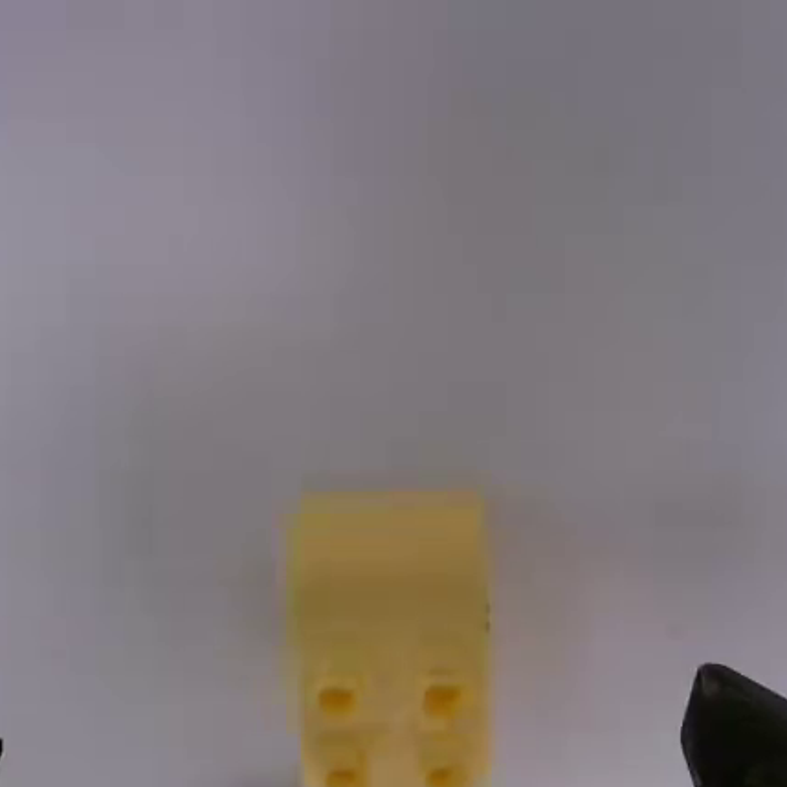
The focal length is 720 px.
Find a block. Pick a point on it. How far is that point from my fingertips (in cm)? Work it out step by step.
Where the fingertips would meet: pixel (337, 712), depth ≈ 9.5 cm
Block: pixel (386, 567), depth ≈ 11.2 cm
Ahead = object depth − fingertip depth = 11.2 − 9.5 = 1.7 cm
Right of the fingertips ≈ 0.8 cm
Down from the fingertips ≈ -1.6 cm
Straight-line distance = √(ahead² + right² + down²) = √(1.7² + 0.8² + (-1.6)²) = 2.5 cm
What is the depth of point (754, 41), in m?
0.096
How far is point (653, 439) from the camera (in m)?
0.117
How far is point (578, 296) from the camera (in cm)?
11.0
